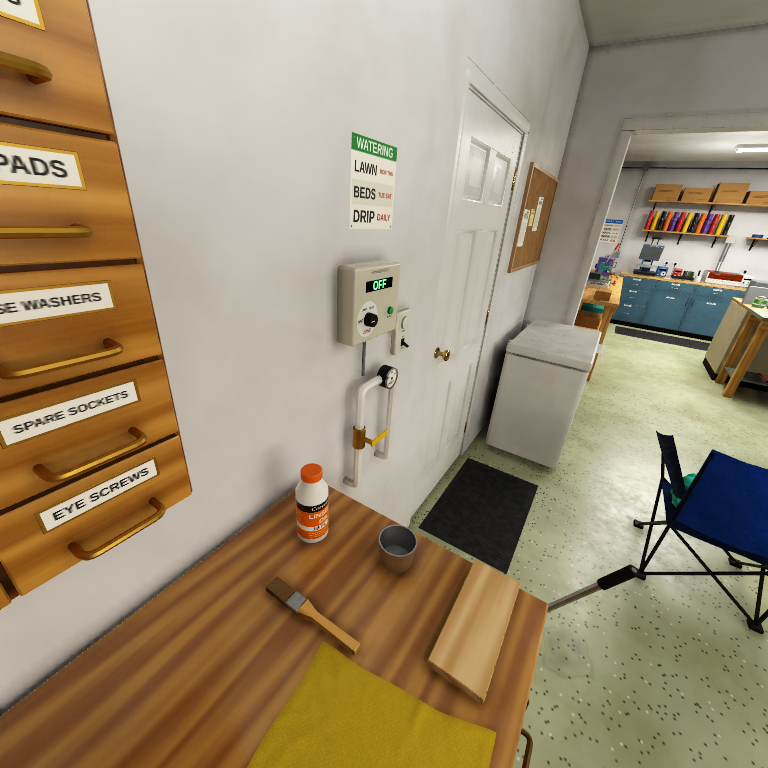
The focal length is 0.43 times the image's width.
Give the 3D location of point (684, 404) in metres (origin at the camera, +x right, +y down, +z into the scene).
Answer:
(3.132, 0.214, 3.732)

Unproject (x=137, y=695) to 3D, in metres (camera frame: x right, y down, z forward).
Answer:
(-0.380, 0.480, 0.552)

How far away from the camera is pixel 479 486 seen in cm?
236.8

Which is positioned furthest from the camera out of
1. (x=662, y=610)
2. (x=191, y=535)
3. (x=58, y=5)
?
(x=662, y=610)

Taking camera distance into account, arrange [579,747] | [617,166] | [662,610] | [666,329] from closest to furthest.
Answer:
1. [579,747]
2. [662,610]
3. [617,166]
4. [666,329]

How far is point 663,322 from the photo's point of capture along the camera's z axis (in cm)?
622.4

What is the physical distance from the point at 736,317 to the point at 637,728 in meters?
4.923

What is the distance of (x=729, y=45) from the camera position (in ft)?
6.847

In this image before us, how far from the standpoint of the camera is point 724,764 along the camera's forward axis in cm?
120.6

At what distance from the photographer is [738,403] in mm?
3847

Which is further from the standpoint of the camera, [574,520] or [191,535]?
[574,520]

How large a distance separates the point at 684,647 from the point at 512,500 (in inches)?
37.71

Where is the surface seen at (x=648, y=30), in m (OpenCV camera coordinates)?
(1.588, -2.123, 2.151)

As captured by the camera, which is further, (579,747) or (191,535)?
(579,747)

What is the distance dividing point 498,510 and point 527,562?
1.169 ft

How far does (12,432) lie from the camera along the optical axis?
0.942 ft

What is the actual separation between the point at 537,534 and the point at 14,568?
2.215m

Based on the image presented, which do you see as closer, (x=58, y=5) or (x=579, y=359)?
(x=58, y=5)

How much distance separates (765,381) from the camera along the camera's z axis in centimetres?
385.8

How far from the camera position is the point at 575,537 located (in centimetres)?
204.1

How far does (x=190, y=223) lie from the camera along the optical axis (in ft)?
1.839

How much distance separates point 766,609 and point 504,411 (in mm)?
1571

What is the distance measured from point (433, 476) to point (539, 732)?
119.9 centimetres
